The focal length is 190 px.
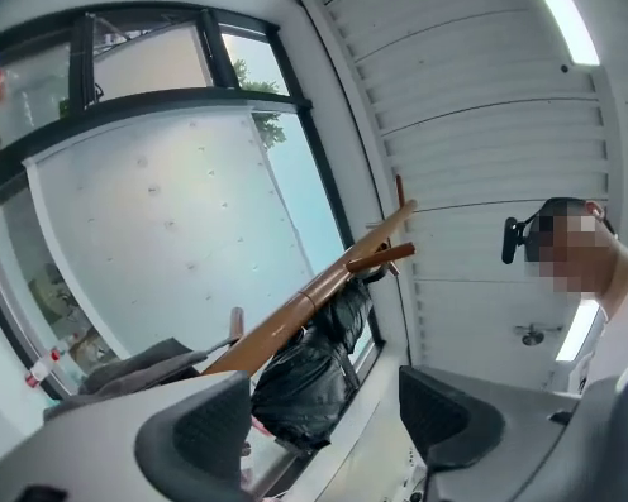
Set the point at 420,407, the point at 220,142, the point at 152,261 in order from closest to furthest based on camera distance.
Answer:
the point at 420,407 → the point at 152,261 → the point at 220,142

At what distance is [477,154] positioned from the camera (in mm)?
1069

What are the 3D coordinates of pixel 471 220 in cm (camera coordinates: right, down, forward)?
(124.9, -28.4, 126.6)

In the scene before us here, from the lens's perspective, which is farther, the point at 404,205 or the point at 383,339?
the point at 383,339

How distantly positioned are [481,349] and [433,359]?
0.674 meters

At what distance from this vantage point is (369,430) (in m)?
1.142

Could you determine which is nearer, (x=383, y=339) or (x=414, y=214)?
(x=414, y=214)

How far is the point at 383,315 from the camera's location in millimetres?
1884

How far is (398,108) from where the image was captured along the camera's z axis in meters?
1.273

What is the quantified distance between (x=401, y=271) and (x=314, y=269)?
826mm

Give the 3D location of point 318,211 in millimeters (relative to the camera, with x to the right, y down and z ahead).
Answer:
(33, -312, 1515)

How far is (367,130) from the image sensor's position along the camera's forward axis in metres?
1.327

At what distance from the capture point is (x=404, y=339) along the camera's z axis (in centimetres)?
186.0

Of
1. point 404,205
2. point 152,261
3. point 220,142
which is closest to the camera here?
point 404,205

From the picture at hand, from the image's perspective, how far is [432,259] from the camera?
5.237ft

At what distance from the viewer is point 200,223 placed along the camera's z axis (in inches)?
34.69

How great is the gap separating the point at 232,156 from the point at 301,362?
117.0cm

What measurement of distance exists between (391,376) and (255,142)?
7.534 ft

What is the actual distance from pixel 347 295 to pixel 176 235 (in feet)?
2.932

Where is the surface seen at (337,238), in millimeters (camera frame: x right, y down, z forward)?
(202, -113, 1662)

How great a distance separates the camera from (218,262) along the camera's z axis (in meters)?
0.926

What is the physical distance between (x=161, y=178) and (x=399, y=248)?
102.7 centimetres

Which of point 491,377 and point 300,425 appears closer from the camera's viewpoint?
point 300,425
